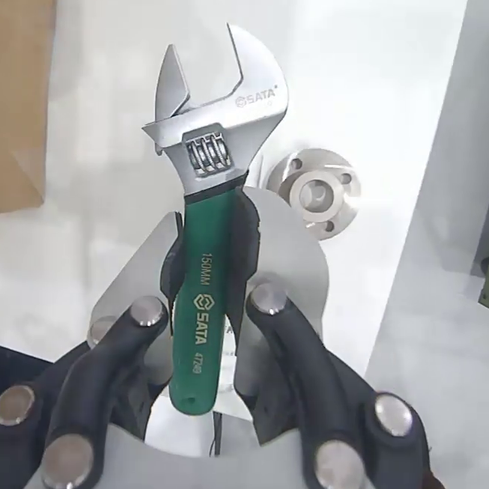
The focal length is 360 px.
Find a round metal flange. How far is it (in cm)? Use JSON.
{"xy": [317, 182], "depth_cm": 20.2}
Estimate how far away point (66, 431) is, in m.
0.061
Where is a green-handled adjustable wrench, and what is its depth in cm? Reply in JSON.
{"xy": [213, 141], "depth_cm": 11.9}
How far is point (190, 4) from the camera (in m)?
0.221
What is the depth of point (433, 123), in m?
0.204
